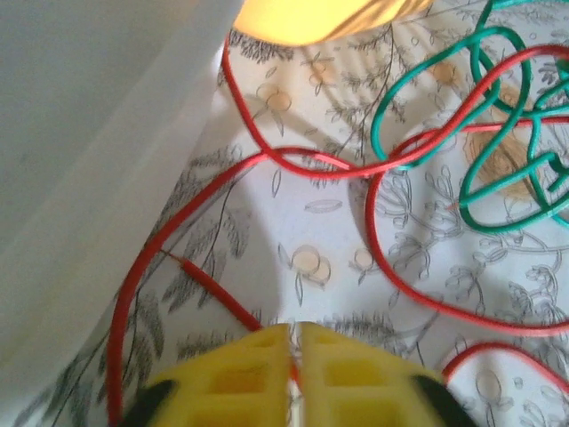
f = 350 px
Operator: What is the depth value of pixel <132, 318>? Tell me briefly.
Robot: Roughly 93 millimeters from the viewpoint.
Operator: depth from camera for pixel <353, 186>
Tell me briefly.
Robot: About 129 millimeters from the camera.
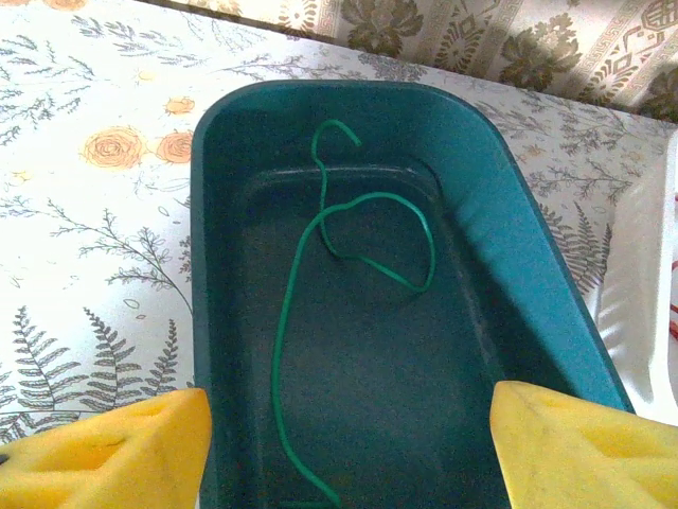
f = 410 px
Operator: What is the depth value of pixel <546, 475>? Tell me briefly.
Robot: Roughly 70 millimeters from the viewpoint.
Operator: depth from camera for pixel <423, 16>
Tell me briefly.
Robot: About 337 millimeters from the camera.
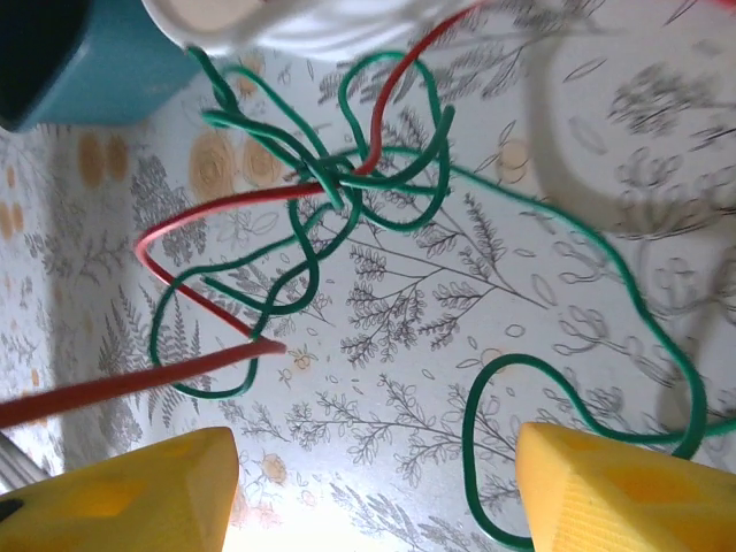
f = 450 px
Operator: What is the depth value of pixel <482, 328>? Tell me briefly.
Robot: Roughly 157 millimeters from the viewpoint.
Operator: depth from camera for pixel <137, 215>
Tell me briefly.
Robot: About 289 millimeters from the camera.
